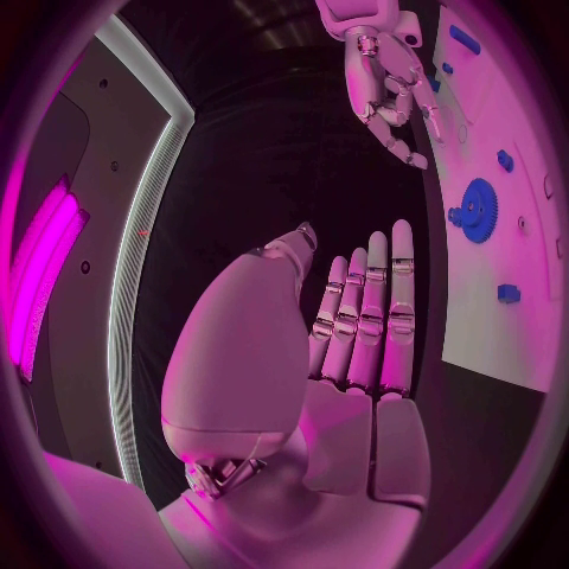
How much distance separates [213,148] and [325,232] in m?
0.977

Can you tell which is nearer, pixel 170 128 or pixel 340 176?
pixel 340 176

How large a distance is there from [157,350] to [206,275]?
55.2 centimetres

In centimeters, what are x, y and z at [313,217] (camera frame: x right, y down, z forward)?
(11.1, -22.5, 64.7)

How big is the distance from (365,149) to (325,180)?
0.263 metres

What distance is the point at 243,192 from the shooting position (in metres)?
0.777

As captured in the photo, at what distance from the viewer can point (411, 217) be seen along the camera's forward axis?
49.6 centimetres

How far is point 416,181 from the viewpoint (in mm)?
503

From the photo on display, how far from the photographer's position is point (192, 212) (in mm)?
879

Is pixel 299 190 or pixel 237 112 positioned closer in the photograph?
pixel 299 190

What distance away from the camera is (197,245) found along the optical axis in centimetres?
81.5

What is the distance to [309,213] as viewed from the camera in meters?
0.654

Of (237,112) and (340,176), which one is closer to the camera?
(340,176)

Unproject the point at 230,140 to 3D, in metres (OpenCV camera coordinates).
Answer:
(-0.386, -0.796, 0.903)

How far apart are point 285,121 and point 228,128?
1.536ft

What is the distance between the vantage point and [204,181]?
89.7 cm

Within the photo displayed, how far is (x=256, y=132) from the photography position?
2.778 ft

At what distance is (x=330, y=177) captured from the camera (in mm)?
657

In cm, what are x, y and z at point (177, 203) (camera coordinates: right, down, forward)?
(-79.6, -47.6, 96.0)

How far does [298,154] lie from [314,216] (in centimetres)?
32.3

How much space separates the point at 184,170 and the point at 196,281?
0.838 m
